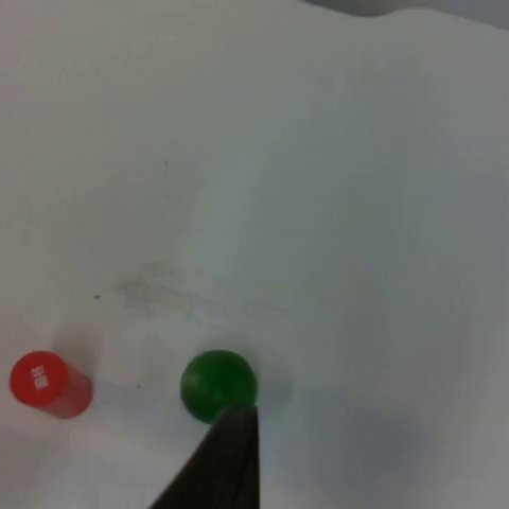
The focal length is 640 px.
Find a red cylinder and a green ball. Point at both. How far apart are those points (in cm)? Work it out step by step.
Red cylinder: pixel (47, 384), depth ≈ 33.7 cm
Green ball: pixel (218, 381), depth ≈ 36.4 cm
Difference in the image plane ≈ 8.6 cm
Depth difference = 36.4 − 33.7 = 2.7 cm
Straight-line distance = √(difference in the image plane² + depth difference²) = √(8.6² + 2.7²) = 9.0 cm
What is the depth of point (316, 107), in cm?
48.6
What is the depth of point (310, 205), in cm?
45.5
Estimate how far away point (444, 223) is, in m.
0.458
